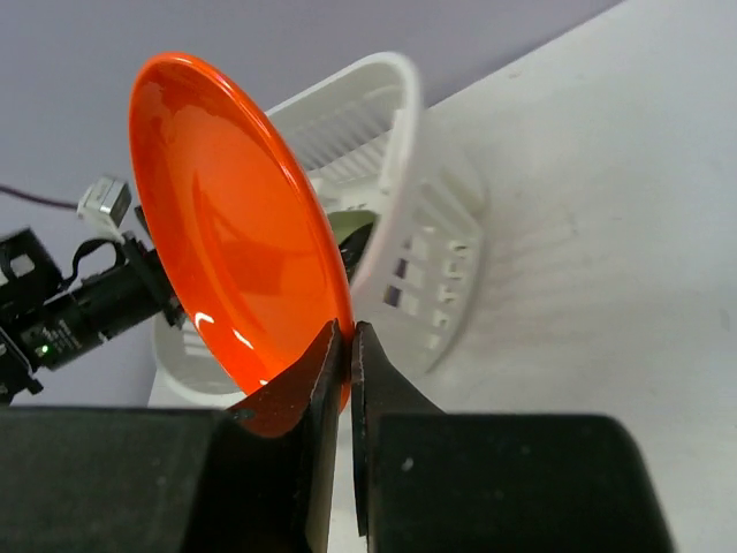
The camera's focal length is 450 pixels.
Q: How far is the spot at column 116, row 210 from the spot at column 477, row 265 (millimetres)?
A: 351 millimetres
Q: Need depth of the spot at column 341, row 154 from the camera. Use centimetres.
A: 54.4 centimetres
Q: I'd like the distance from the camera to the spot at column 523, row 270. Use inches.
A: 16.1 inches
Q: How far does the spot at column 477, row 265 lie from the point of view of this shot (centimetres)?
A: 44.1 centimetres
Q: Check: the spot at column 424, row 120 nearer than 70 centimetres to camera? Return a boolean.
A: true
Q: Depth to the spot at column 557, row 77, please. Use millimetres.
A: 459 millimetres
